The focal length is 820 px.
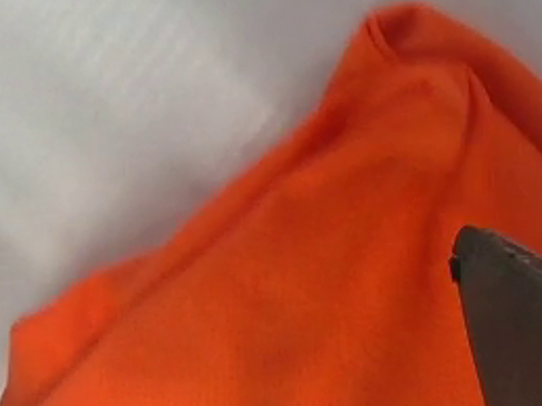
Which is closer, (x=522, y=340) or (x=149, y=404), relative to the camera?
(x=522, y=340)

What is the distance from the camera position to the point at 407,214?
0.181 meters

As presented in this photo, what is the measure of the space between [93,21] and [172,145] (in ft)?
0.132

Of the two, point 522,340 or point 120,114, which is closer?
point 522,340

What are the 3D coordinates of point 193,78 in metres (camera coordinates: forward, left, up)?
(0.215, 0.021, 0.033)

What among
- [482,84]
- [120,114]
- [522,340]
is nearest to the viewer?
[522,340]

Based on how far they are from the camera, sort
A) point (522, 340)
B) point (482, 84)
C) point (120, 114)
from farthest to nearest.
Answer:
point (120, 114) > point (482, 84) > point (522, 340)

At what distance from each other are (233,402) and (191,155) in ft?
0.218

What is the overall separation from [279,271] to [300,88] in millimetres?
48

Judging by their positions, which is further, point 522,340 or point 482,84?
point 482,84

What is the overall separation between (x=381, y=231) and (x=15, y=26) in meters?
0.120

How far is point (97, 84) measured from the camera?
22.4 centimetres

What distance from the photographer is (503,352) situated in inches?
5.06

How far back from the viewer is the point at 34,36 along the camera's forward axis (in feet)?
0.736

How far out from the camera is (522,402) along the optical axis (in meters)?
0.121

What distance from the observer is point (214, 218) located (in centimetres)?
19.7

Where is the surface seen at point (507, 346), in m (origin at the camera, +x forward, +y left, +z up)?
(0.127, -0.036, -0.022)

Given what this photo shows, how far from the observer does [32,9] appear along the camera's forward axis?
22.2 centimetres

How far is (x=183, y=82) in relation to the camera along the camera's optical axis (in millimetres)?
217

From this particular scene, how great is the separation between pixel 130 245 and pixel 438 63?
11.0 centimetres

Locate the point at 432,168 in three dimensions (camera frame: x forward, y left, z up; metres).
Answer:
(0.176, -0.034, 0.007)

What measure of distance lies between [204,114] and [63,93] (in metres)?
0.043

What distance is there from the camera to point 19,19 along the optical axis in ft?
0.735
